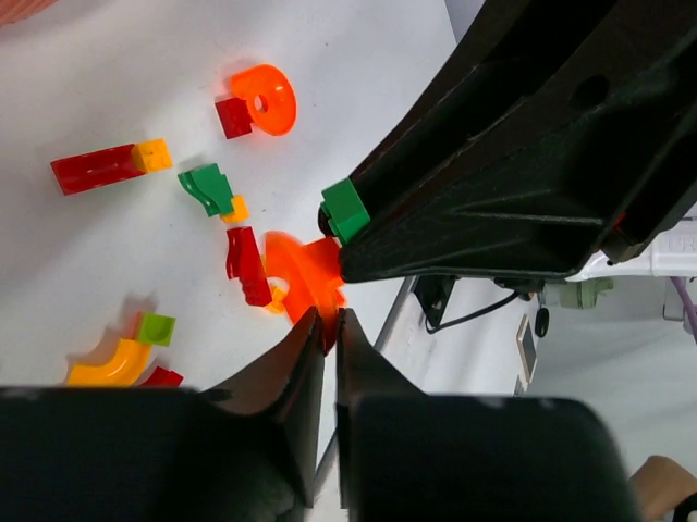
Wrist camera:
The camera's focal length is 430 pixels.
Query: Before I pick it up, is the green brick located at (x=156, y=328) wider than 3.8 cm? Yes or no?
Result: No
